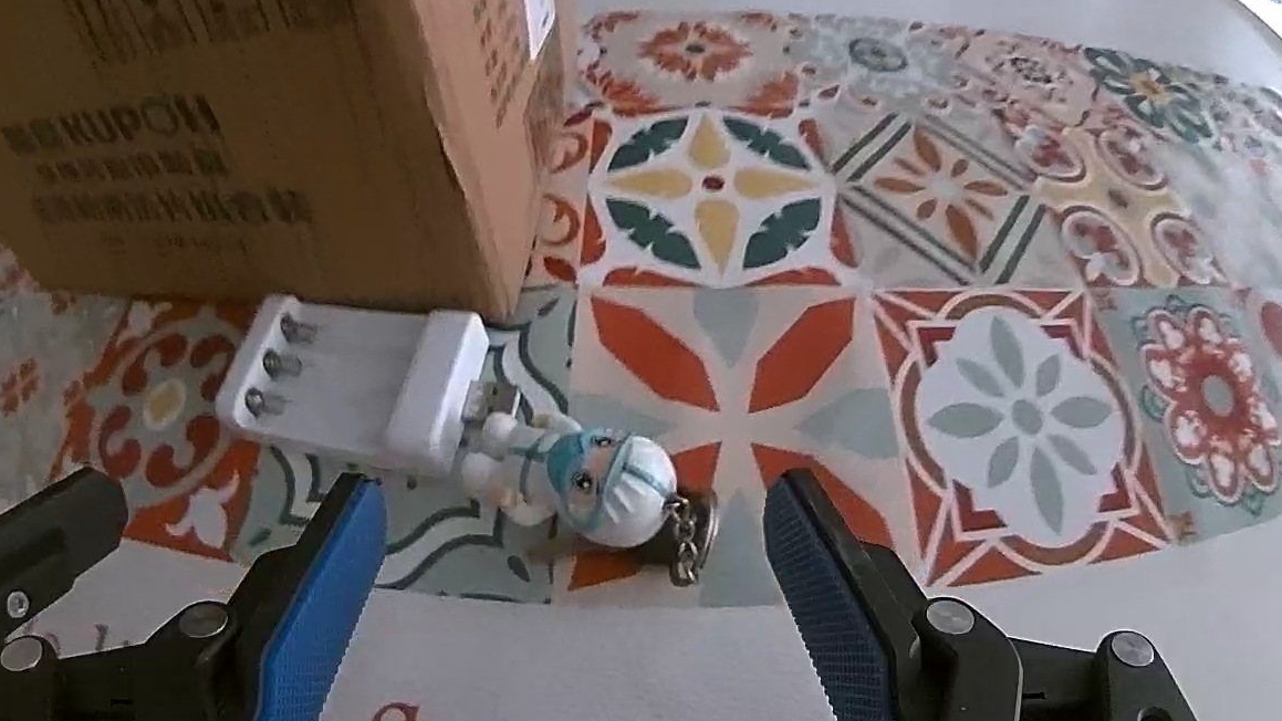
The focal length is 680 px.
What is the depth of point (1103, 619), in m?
0.125
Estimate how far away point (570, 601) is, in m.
0.154
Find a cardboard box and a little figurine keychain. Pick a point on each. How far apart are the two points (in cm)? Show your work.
Cardboard box: pixel (275, 44), depth ~ 13.1 cm
Little figurine keychain: pixel (607, 483), depth ~ 14.1 cm
Gap in the image plane ~ 11.9 cm
Depth gap = 14.1 - 13.1 = 1.0 cm
Total distance = sqrt(gap in the image plane**2 + depth gap**2) = sqrt(11.9**2 + 1.0**2) = 11.9 cm
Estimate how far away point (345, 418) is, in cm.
18.5
